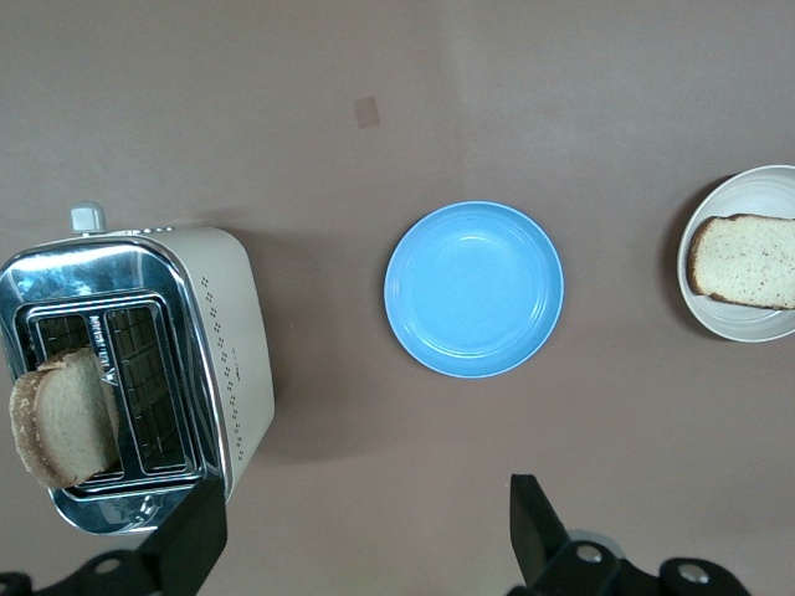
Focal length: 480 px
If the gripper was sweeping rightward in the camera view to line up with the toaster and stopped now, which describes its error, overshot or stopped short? Overshot
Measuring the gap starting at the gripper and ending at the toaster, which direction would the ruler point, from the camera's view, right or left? Left
